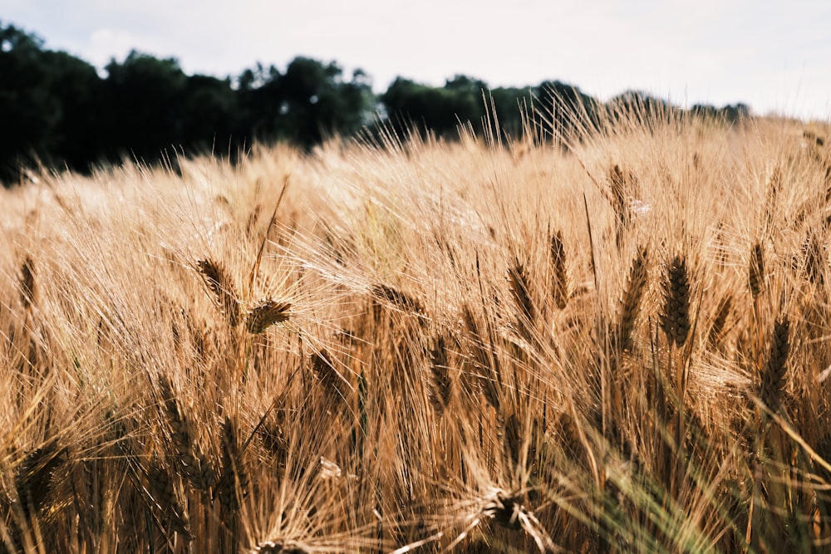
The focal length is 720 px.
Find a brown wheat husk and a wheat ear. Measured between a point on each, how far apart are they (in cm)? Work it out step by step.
Brown wheat husk: at (676, 301), depth: about 54.4 cm
Wheat ear: at (632, 298), depth: about 55.1 cm
Offset in the image plane: about 3.2 cm
Depth offset = 55.1 - 54.4 = 0.7 cm
Total distance = sqrt(offset in the image plane^2 + depth offset^2) = sqrt(3.2^2 + 0.7^2) = 3.3 cm
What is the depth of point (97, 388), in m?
0.585
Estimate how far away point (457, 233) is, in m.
0.629
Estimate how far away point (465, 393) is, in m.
0.597
